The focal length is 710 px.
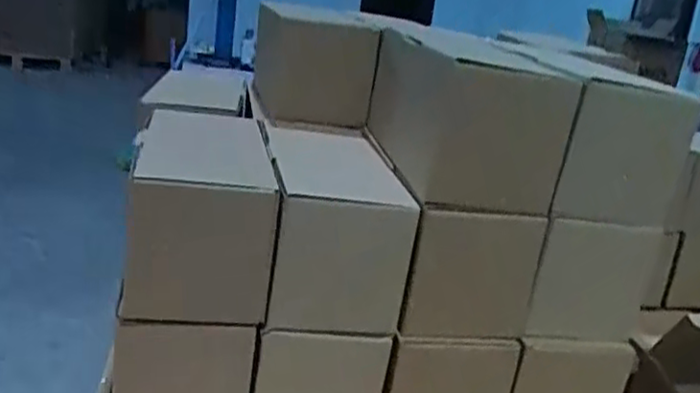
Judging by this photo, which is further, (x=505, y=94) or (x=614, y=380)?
(x=614, y=380)

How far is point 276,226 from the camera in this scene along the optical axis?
47.1cm

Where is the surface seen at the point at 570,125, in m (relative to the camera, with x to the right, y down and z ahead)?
(0.147, -0.048, 0.471)

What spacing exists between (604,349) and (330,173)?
279 millimetres

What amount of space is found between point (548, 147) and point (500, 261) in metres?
0.084

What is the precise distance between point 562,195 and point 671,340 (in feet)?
0.978

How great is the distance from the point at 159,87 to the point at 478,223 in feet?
1.515

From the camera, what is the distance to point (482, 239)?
0.476 m

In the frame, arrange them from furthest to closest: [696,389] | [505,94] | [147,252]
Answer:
[696,389]
[147,252]
[505,94]

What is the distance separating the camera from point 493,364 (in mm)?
518

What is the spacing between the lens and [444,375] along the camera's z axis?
516 millimetres

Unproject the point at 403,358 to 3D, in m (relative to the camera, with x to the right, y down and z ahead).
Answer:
(0.038, 0.115, 0.504)

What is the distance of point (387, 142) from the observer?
1.951ft

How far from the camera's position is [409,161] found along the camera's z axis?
1.758 ft

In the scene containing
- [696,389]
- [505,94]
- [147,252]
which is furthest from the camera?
[696,389]

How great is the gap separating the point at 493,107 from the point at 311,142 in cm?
20.1

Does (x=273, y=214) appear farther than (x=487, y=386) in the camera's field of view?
No

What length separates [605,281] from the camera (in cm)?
50.5

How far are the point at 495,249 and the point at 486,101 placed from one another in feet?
0.333

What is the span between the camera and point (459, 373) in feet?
1.692

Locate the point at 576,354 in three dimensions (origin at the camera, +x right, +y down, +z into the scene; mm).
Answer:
(168, 117, 524)

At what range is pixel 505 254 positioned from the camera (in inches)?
19.11
